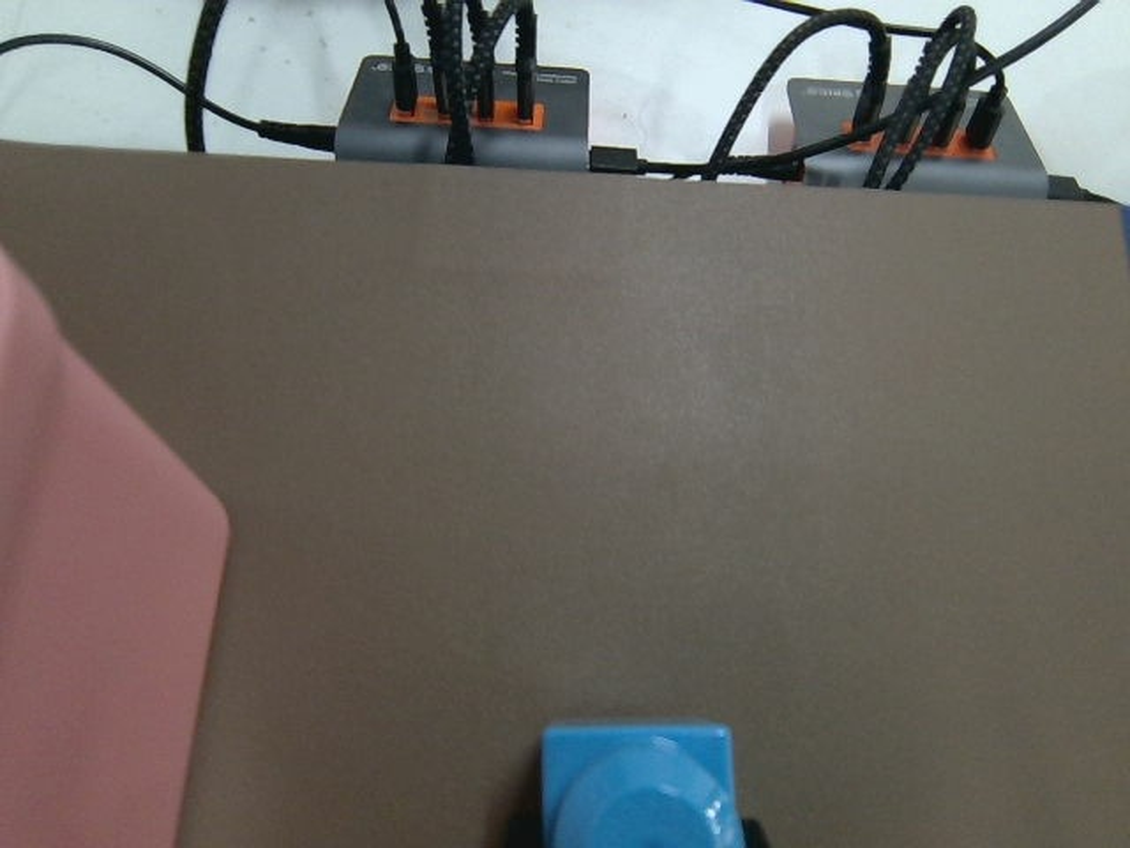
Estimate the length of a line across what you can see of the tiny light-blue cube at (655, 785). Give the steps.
Actual size ≈ 3.7 cm
Endpoints: (541, 785), (733, 785)
Apparent size = 733 − 541 = 192 px
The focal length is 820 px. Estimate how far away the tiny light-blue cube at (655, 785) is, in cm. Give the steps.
Depth = focal length × actual size / apparent size = 820 × 3.7 / 192 = 15.8 cm
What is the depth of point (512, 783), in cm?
17.1
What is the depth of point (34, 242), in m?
0.204
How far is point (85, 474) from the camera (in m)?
0.110
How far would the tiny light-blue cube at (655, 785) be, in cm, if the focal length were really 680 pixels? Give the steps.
Depth = focal length × actual size / apparent size = 680 × 3.7 / 192 = 13.1 cm
